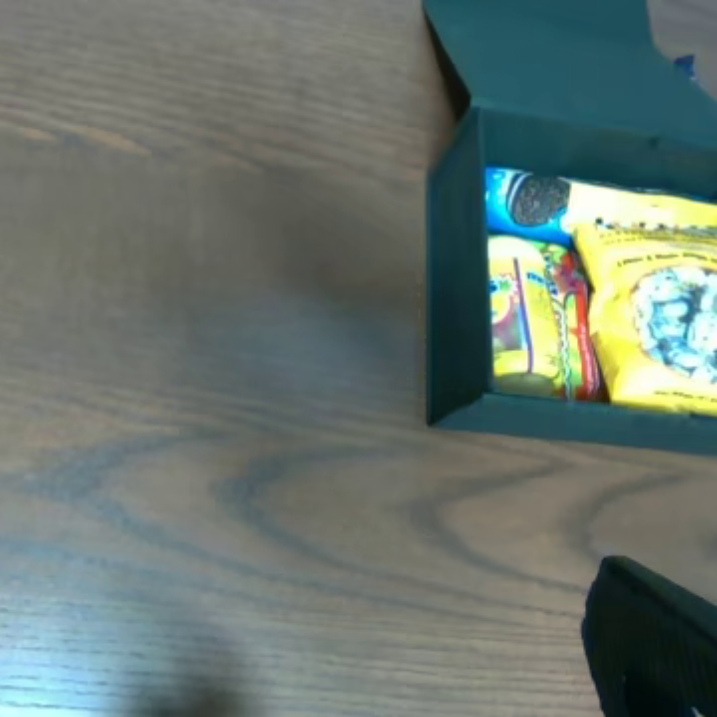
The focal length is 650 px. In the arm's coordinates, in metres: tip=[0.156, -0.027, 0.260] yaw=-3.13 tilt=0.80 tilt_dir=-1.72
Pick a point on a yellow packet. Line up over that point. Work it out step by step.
Yellow packet: at (670, 311)
Spot straight below the gripper: (198, 584)
Gap right in the image ≈ 0.267 m
Gap up in the image ≈ 0.153 m
Image right, in the arm's axes = (cos(yaw), sin(yaw)) = (cos(-3.13), sin(-3.13)) = (-1.000, -0.012)
Image up, in the arm's axes = (-sin(yaw), cos(yaw)) = (0.012, -1.000)
Move = gap right * image right + gap up * image up = 0.267 * (-1.000, -0.012) + 0.153 * (0.012, -1.000) = (-0.265, -0.156) m
Goal = tip + move = (0.156, -0.027) + (-0.265, -0.156) = (-0.109, -0.183) m
Distance to move = sqrt((-0.265)^2 + (-0.156)^2) = 0.308 m
Lined up before the move (within 0.02 m)? 0.308 >= 0.02, so no
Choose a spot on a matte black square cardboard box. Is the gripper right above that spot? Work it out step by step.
Matte black square cardboard box: at (586, 110)
Spot straight below the gripper: (198, 584)
Gap right in the image ≈ 0.228 m
Gap up in the image ≈ 0.285 m
Image right, in the arm's axes = (cos(yaw), sin(yaw)) = (cos(-3.13), sin(-3.13)) = (-1.000, -0.012)
Image up, in the arm's axes = (-sin(yaw), cos(yaw)) = (0.012, -1.000)
Move = gap right * image right + gap up * image up = 0.228 * (-1.000, -0.012) + 0.285 * (0.012, -1.000) = (-0.225, -0.288) m
Goal = tip + move = (0.156, -0.027) + (-0.225, -0.288) = (-0.069, -0.315) m
Distance to move = sqrt((-0.225)^2 + (-0.288)^2) = 0.365 m
Lined up (within 0.02 m)? 0.365 >= 0.02, so no
